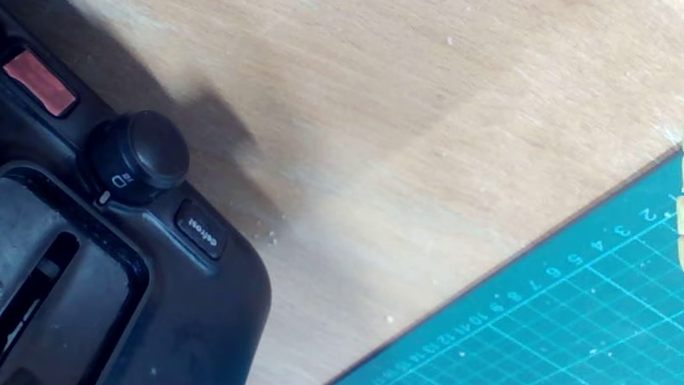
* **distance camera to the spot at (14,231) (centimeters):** 22
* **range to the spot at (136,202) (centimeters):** 26
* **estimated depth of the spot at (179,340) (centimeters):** 26
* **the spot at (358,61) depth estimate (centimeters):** 27
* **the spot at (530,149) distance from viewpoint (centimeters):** 28
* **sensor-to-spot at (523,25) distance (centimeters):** 25
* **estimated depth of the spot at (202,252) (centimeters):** 28
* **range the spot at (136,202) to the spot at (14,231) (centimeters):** 5
